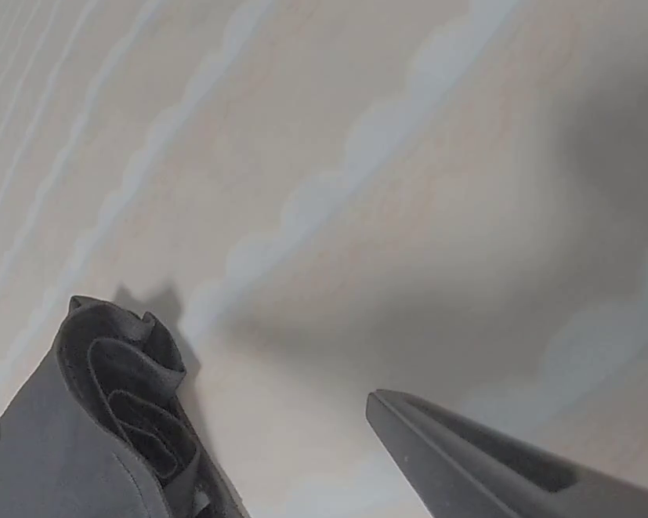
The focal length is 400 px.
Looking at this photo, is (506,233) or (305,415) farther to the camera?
(305,415)

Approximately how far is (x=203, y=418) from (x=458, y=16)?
150 mm

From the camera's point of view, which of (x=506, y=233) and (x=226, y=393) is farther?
(x=226, y=393)

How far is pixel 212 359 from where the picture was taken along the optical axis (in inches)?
5.49

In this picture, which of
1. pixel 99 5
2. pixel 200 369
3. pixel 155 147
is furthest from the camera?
pixel 99 5

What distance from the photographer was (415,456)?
0.084 meters

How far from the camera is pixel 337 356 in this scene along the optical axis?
0.116 m

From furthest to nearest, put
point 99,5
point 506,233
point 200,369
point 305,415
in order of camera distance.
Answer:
point 99,5
point 200,369
point 305,415
point 506,233

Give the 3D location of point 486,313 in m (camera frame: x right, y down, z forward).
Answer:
(0.039, 0.013, 0.100)

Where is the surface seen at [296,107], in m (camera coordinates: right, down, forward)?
(-0.007, -0.048, 0.128)

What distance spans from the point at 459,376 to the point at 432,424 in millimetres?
21

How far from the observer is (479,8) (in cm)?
9.9

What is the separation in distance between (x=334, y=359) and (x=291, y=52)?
0.324 feet

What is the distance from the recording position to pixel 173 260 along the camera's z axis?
15.5 centimetres

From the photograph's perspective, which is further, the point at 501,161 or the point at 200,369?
the point at 200,369

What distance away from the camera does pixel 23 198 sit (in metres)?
0.251

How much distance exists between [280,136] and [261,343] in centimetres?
6.7

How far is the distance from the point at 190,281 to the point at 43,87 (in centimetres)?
24.1

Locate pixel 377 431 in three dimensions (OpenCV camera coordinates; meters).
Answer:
(0.015, 0.042, 0.102)

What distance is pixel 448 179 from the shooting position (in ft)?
0.337

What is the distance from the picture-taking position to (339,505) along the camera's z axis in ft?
0.369

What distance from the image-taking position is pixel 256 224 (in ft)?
0.440
